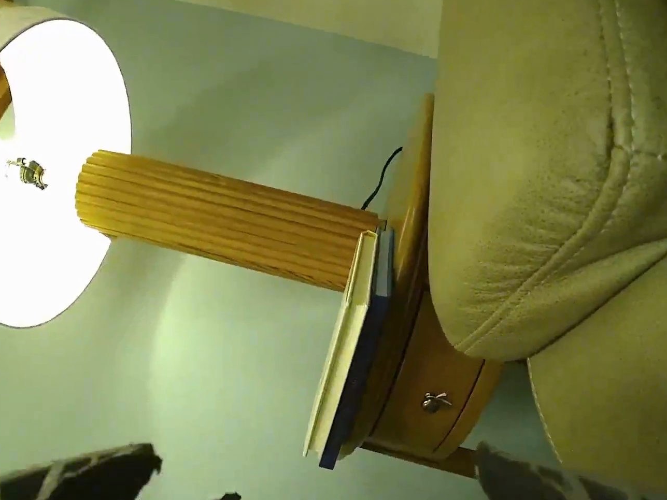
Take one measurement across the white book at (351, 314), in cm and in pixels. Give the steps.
True size ≈ 22.4 cm
Opposite edges: (312, 452), (375, 232)
Size in pixels = √((375 − 312)² + (452 − 232)²) = 229 px
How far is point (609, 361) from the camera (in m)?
0.190
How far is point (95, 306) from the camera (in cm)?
103.1
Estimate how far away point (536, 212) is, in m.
0.170
